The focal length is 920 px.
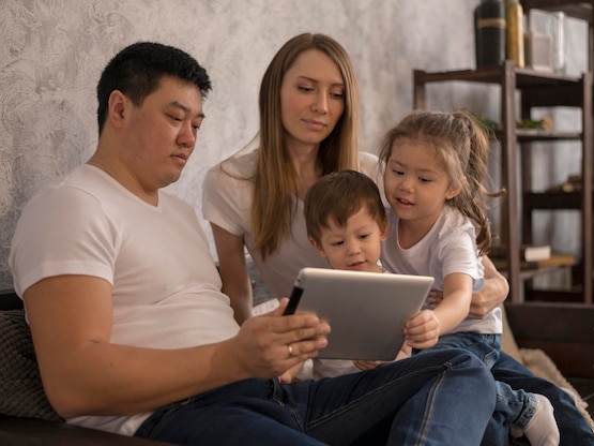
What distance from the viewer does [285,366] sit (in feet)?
5.34

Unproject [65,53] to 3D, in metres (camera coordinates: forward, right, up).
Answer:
(2.29, -0.58, 0.42)

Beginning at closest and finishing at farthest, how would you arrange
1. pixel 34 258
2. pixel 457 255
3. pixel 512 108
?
pixel 34 258
pixel 457 255
pixel 512 108

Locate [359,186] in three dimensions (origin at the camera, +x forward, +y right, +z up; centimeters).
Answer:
(208, 14, 8)

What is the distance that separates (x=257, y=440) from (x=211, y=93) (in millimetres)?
1394

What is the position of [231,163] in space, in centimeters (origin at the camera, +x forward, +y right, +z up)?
(247, -18, 16)

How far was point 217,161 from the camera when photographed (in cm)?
282

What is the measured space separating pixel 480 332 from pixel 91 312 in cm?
108

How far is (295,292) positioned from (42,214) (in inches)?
20.3

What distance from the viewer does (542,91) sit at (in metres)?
4.48

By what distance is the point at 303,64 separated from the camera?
238 cm

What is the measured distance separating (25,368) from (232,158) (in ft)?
2.87

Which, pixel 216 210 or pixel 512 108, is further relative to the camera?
pixel 512 108

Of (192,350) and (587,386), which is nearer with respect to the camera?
(192,350)

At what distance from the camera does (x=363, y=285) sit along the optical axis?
5.27 feet

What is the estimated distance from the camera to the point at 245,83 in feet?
9.59

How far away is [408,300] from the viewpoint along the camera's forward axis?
67.1 inches

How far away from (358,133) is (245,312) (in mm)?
566

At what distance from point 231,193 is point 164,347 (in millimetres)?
692

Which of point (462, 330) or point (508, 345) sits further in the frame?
point (508, 345)

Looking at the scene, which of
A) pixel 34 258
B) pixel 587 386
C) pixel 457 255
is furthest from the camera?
pixel 587 386

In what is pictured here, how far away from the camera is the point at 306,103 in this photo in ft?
7.73

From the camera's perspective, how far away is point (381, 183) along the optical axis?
8.43ft
